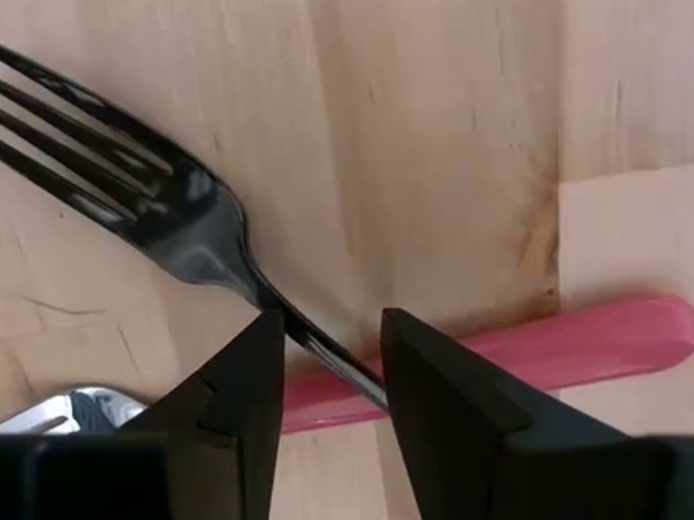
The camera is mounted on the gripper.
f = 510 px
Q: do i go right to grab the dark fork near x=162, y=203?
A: nope
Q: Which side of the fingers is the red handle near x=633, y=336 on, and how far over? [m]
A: Maybe 0.062 m right.
